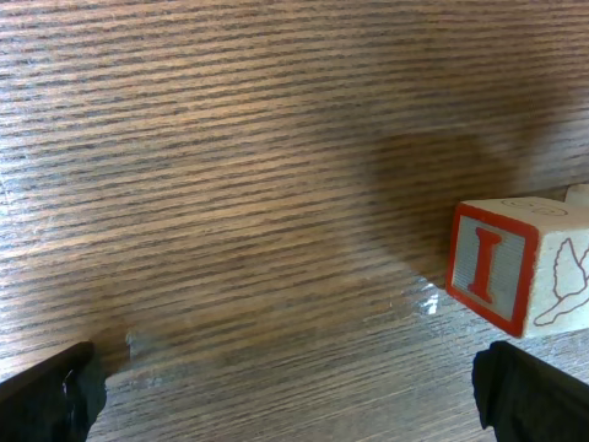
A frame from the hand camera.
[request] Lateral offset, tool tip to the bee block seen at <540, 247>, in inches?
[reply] right: 2.3 inches
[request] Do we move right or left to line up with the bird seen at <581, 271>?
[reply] right
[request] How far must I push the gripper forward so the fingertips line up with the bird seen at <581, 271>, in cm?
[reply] 1.1 centimeters
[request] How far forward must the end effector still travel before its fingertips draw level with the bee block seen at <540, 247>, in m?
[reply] 0.009 meters
